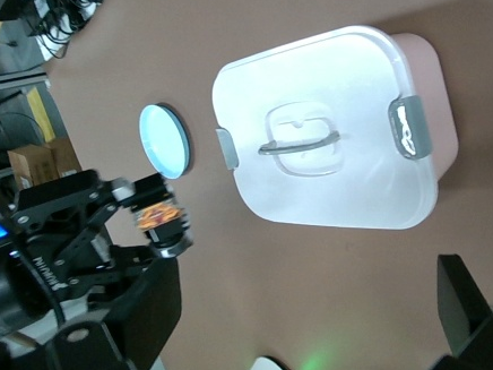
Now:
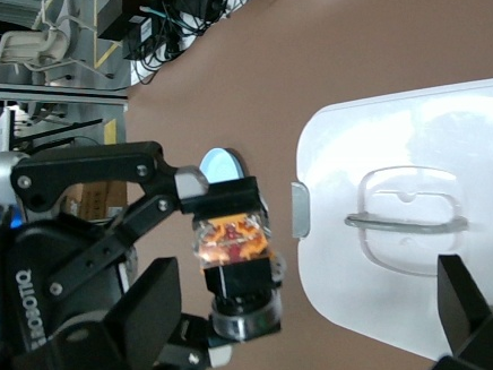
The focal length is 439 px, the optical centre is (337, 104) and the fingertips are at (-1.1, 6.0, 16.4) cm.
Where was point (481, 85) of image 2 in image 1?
[325, 37]
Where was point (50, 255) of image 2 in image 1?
[50, 246]
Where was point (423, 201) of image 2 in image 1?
[309, 125]
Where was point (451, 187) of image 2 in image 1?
[324, 112]
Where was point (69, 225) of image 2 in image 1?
[55, 229]
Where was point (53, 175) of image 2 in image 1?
[40, 211]
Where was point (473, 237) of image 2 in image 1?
[344, 143]
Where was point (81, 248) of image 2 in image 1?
[68, 239]
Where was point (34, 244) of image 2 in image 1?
[39, 244]
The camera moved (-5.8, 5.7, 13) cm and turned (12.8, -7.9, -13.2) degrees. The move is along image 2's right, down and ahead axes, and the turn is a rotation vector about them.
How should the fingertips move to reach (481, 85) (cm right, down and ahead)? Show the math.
Same point in image 1: (325, 37)
Lens distortion: small
With the camera's turn undone = (325, 37) rotated by (-12.8, 7.9, 13.2) degrees = (390, 141)
Shift in x = 390 − 481 = -91 px
Pixels from centre = 390 − 337 = 53 px
Depth = (focal length × move right − pixels from centre × move ahead) ÷ shift = (439 × (-5.8) − 53 × 13) ÷ (-91) = (-2546.2 − 689) ÷ (-91) = -3235.2 ÷ (-91) = 35.6 cm
Right of the camera = (x − centre x) × depth ÷ focal length = (481 − 337) × 35.6 ÷ 439 = 11.7 cm
Down from the camera = (y − centre y) × depth ÷ focal length = (85 − 104) × 35.6 ÷ 439 = -1.5 cm
From the fingertips = (right, down, depth) − fingertips = (11.7, -1.5, 35.6) − (-1.1, 6.0, 16.4) = (12.8, -7.5, 19.2) cm
Between the fingers? no
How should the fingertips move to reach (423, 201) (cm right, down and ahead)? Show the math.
Same point in image 1: (309, 125)
Lens distortion: small
With the camera's turn undone = (309, 125) rotated by (-12.8, 7.9, 13.2) degrees = (354, 225)
Shift in x = 354 − 423 = -69 px
Pixels from centre = 354 − 337 = 17 px
Depth = (focal length × move right − pixels from centre × move ahead) ÷ shift = (439 × (-5.8) − 17 × 13) ÷ (-69) = (-2546.2 − 221) ÷ (-69) = -2767.2 ÷ (-69) = 40.1 cm
Right of the camera = (x − centre x) × depth ÷ focal length = (423 − 337) × 40.1 ÷ 439 = 7.9 cm
Down from the camera = (y − centre y) × depth ÷ focal length = (201 − 104) × 40.1 ÷ 439 = 8.9 cm
From the fingertips = (right, down, depth) − fingertips = (7.9, 8.9, 40.1) − (-1.1, 6.0, 16.4) = (9.0, 2.9, 23.7) cm
Between the fingers? no
